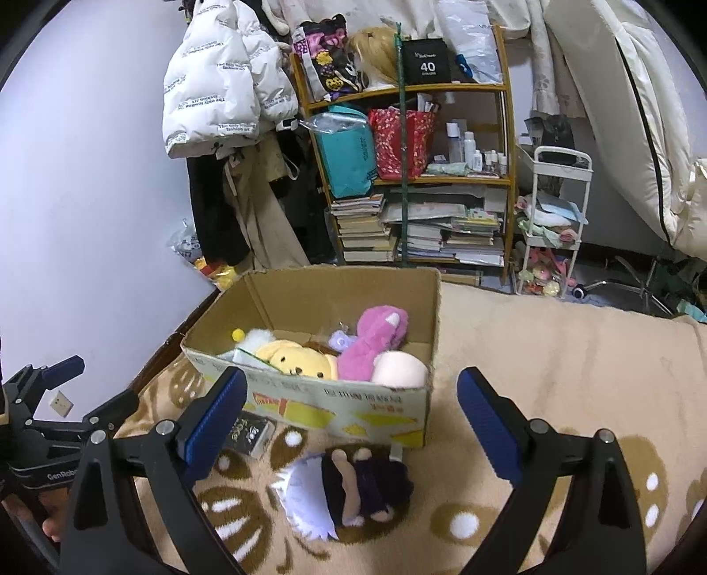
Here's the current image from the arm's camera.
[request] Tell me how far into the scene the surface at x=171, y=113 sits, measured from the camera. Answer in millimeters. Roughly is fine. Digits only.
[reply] 495
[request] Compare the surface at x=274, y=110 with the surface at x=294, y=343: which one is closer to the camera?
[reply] surface at x=294, y=343
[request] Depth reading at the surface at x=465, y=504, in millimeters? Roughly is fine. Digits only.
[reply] 174
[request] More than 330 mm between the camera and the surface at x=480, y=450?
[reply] Nope.
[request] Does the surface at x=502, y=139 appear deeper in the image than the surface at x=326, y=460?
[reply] Yep.
